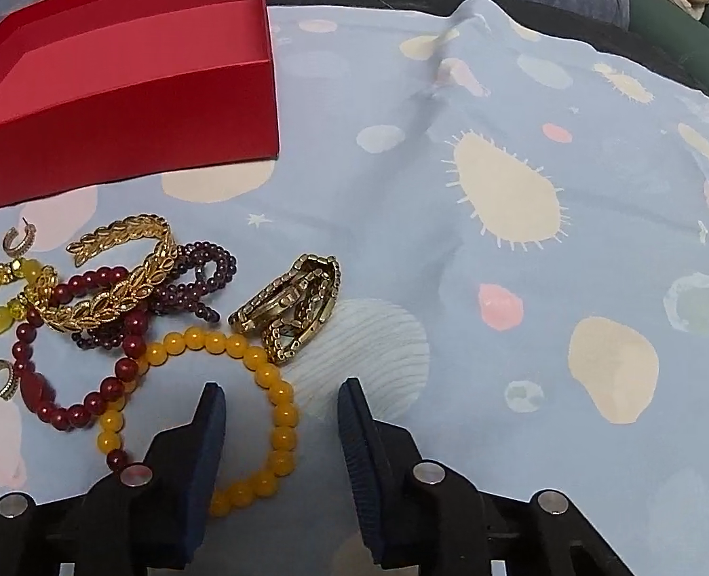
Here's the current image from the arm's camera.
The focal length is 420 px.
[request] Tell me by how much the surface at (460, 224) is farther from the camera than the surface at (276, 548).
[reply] 5.8 cm
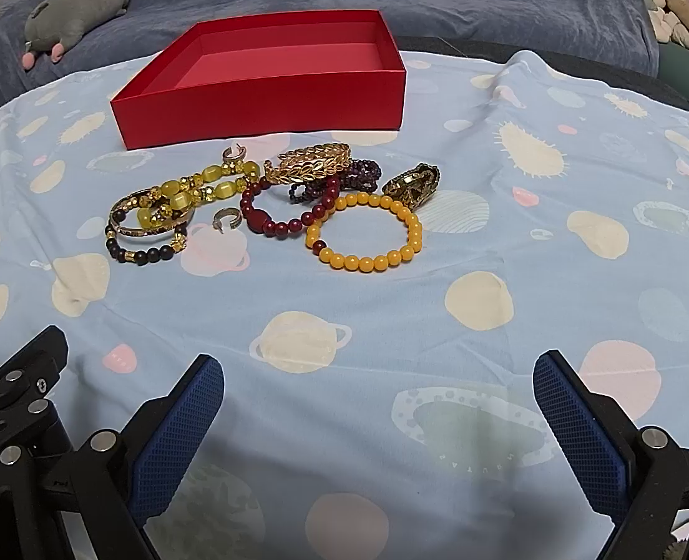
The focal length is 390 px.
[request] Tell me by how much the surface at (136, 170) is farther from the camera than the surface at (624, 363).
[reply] 11.6 cm
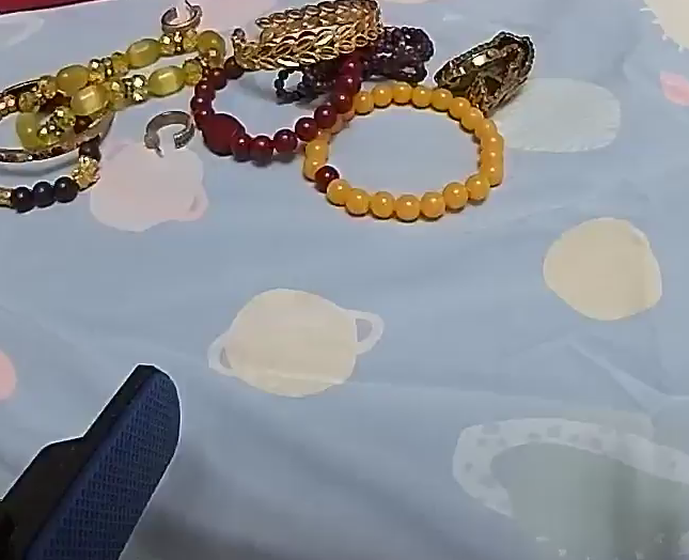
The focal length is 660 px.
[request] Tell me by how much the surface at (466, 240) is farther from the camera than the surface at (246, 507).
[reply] 3.9 cm
